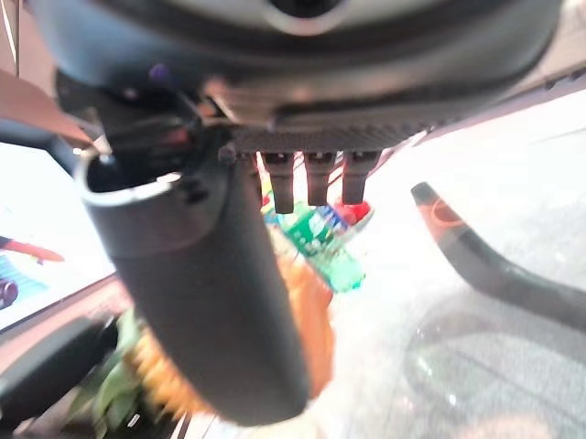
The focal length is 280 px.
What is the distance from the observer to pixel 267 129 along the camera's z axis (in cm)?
5.9

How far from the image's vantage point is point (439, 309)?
0.694 feet

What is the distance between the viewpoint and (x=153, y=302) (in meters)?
0.062

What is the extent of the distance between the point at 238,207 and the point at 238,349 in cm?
4.2

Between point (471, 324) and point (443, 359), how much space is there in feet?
0.106

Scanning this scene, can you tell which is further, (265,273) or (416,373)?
(416,373)

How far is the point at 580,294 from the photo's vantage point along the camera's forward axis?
0.529 feet

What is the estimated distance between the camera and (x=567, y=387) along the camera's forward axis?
5.09 inches

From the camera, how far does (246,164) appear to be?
0.067 metres

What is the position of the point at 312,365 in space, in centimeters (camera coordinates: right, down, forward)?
(0.7, 5.3, 10.7)

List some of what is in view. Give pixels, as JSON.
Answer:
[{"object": "pineapple", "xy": [310, 306]}]

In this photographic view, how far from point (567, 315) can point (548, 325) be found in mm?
11

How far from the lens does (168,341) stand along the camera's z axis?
71 mm

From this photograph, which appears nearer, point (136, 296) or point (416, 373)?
point (136, 296)

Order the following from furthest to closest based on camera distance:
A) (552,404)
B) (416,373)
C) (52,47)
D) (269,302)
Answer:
1. (416,373)
2. (552,404)
3. (269,302)
4. (52,47)

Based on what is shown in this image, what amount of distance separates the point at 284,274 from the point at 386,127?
0.059 meters

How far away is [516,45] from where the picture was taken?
41 millimetres

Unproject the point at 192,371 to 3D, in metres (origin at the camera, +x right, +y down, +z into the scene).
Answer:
(-0.029, 0.041, 0.079)
